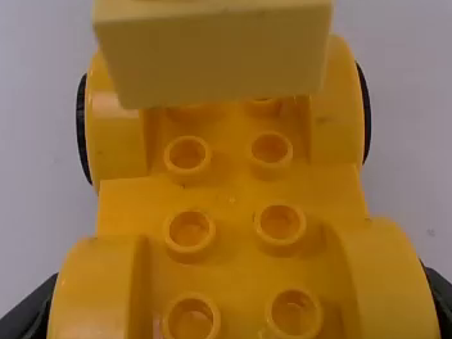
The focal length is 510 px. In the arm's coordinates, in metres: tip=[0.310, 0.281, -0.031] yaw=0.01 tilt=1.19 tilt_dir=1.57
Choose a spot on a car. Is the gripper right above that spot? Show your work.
Car: pixel (233, 193)
Spot straight below the gripper: (246, 299)
Gap right in the picture ≈ -0.003 m
Gap up in the picture ≈ 0.016 m
Picture right, in the arm's axes = (cos(yaw), sin(yaw)) = (cos(0.01), sin(0.01)) = (1.000, 0.010)
Picture up, in the arm's axes = (-sin(yaw), cos(yaw)) = (-0.010, 1.000)
Move = gap right * picture right + gap up * picture up = -0.003 * (1.000, 0.010) + 0.016 * (-0.010, 1.000) = (-0.003, 0.016) m
New position = tip + move = (0.310, 0.281) + (-0.003, 0.016) = (0.307, 0.297) m
Distance to move = sqrt((-0.003)^2 + 0.016^2) = 0.016 m
Lined up (within 0.02 m)? 0.016 < 0.02, so yes
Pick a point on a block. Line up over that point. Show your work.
Block: pixel (216, 46)
Spot straight below the gripper: (246, 299)
Gap right in the picture ≈ -0.006 m
Gap up in the picture ≈ 0.017 m
Picture right, in the arm's axes = (cos(yaw), sin(yaw)) = (cos(0.01), sin(0.01)) = (1.000, 0.010)
Picture up, in the arm's axes = (-sin(yaw), cos(yaw)) = (-0.010, 1.000)
Move = gap right * picture right + gap up * picture up = -0.006 * (1.000, 0.010) + 0.017 * (-0.010, 1.000) = (-0.006, 0.017) m
New position = tip + move = (0.310, 0.281) + (-0.006, 0.017) = (0.304, 0.298) m
Distance to move = sqrt((-0.006)^2 + 0.017^2) = 0.018 m
Lined up before moving (within 0.02 m)? 0.018 < 0.02, so yes
